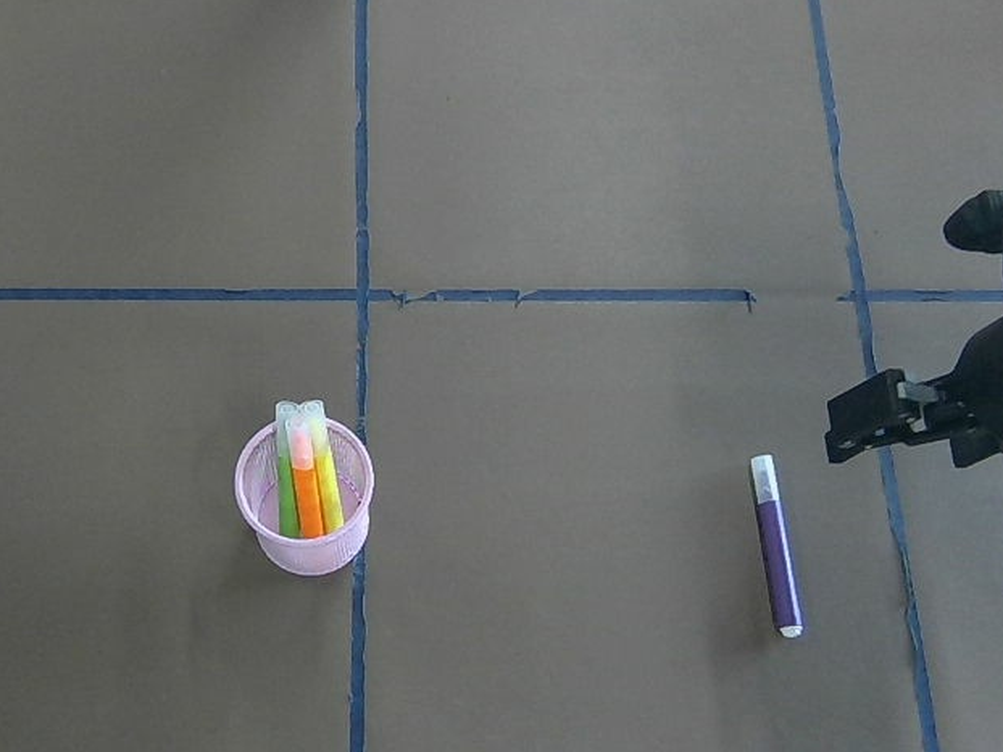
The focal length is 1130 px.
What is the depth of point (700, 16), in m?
1.00
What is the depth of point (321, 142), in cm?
94.6
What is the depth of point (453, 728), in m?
0.78
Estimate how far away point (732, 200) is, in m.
0.94
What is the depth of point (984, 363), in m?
0.61
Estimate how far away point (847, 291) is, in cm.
90.2
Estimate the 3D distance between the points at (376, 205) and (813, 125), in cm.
38.2
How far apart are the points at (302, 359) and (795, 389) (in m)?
0.38
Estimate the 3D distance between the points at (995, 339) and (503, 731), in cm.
39.7
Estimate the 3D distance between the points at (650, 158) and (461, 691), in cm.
47.0
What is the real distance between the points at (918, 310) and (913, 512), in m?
0.17
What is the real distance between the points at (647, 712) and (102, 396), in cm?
46.5
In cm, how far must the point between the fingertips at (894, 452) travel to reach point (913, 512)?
11.6
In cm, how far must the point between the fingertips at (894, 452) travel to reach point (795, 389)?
13.7
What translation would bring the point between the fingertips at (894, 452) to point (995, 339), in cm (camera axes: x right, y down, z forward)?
-0.9, -6.3, -14.2
